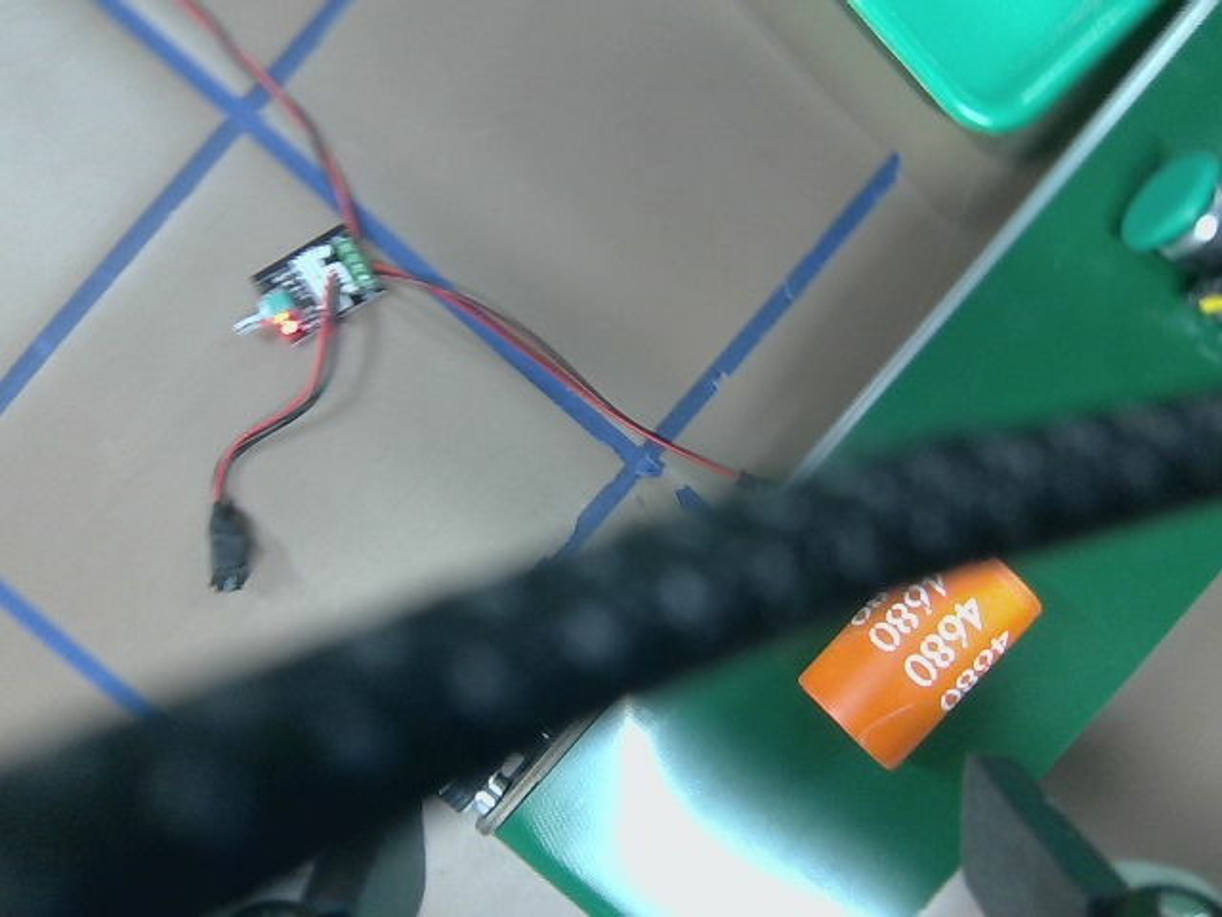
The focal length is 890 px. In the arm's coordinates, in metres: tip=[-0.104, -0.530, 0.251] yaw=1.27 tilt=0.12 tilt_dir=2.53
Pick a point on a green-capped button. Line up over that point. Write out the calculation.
Green-capped button: pixel (1169, 205)
Spot straight below the gripper: (628, 587)
Gap right in the image ≈ 0.200 m
Gap up in the image ≈ 0.149 m
Image right, in the arm's axes = (cos(yaw), sin(yaw)) = (cos(1.27), sin(1.27)) = (0.296, 0.955)
Image up, in the arm's axes = (-sin(yaw), cos(yaw)) = (-0.955, 0.296)
Move = gap right × image right + gap up × image up = 0.200 × (0.296, 0.955) + 0.149 × (-0.955, 0.296) = (-0.083, 0.235) m
Target = tip + move = (-0.104, -0.530) + (-0.083, 0.235) = (-0.187, -0.295) m
Distance to move = √((-0.083)² + 0.235²) = 0.249 m
Lined up before the move (within 0.02 m)? 0.249 ≥ 0.02, so no
